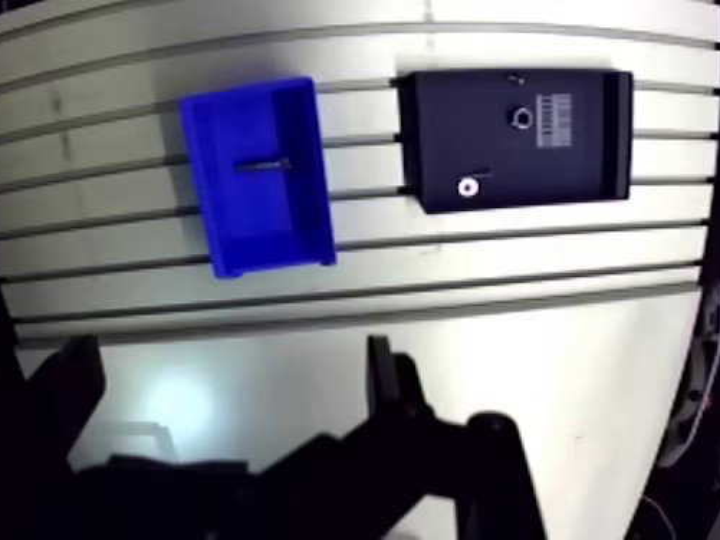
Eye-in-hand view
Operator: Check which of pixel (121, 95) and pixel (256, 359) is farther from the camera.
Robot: Pixel (256, 359) is further away.
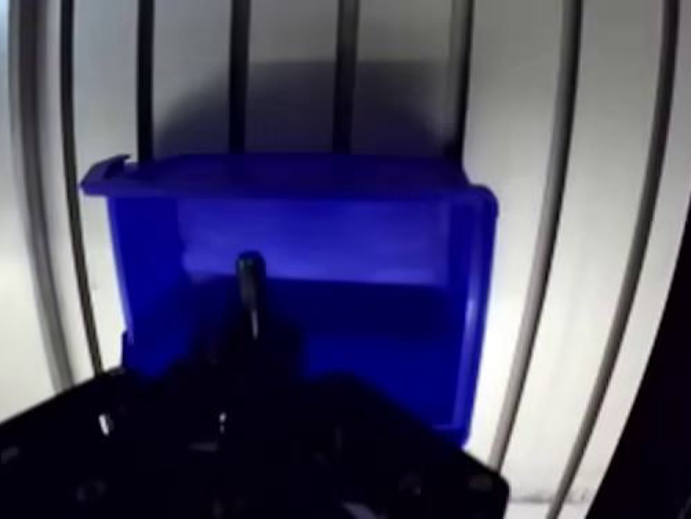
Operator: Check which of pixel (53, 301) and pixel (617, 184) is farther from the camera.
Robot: Pixel (53, 301) is further away.
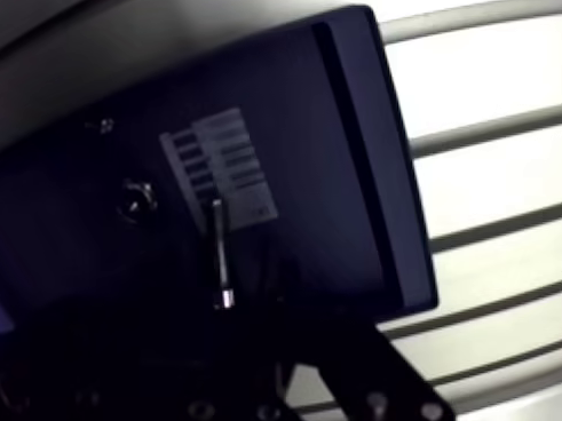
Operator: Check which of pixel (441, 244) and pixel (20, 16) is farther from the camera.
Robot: Pixel (441, 244) is further away.
